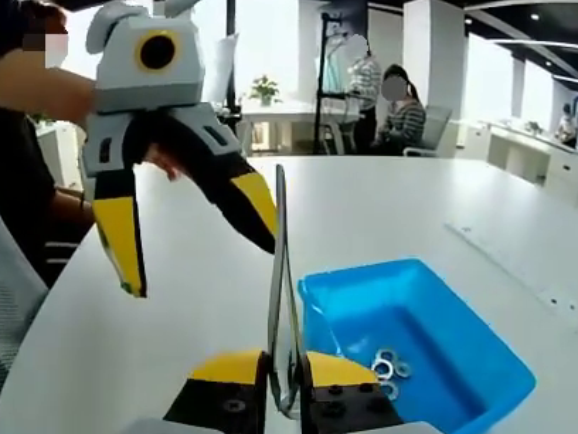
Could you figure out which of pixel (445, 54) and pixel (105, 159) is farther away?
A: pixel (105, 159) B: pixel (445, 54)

B

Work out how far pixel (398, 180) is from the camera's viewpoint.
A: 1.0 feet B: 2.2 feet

B

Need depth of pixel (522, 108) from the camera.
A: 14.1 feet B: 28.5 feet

A

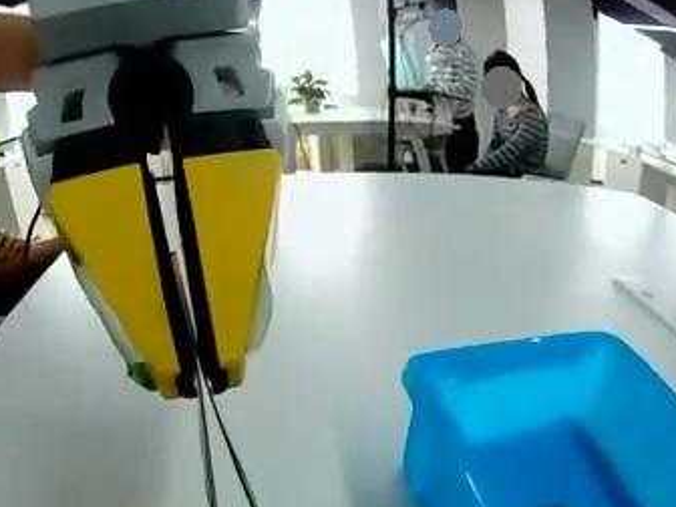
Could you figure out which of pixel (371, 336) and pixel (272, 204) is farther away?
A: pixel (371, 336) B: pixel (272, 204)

A

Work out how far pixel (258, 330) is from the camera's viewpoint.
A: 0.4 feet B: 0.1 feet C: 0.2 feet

C

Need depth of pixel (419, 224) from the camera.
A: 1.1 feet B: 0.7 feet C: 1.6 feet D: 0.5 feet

C

